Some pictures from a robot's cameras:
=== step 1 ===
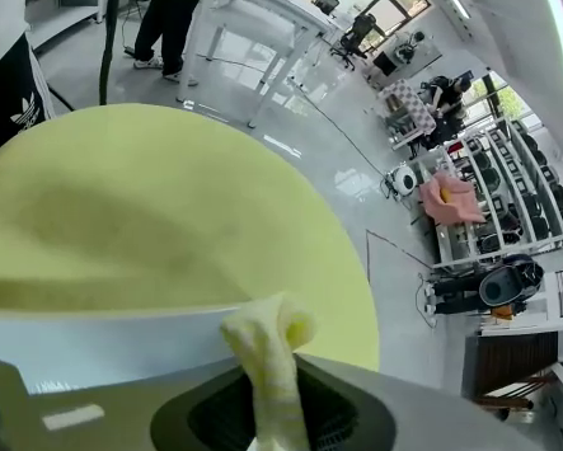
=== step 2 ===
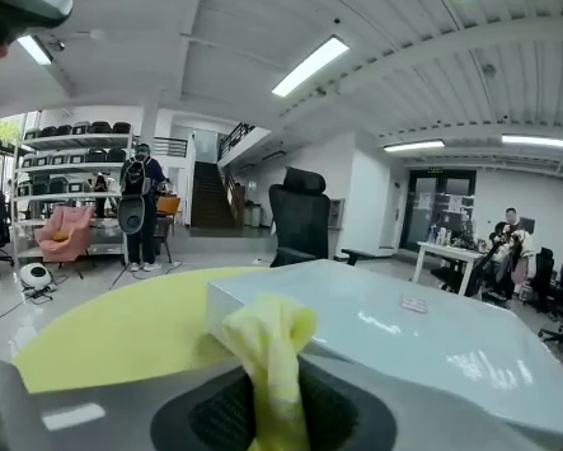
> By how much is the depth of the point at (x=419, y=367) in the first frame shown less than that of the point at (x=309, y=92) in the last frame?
1324 millimeters
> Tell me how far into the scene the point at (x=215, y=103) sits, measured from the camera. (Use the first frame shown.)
1194 millimeters
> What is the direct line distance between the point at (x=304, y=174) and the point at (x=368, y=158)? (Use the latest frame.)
3299 millimeters
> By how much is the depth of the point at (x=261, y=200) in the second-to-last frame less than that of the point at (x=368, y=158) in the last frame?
3710 millimeters
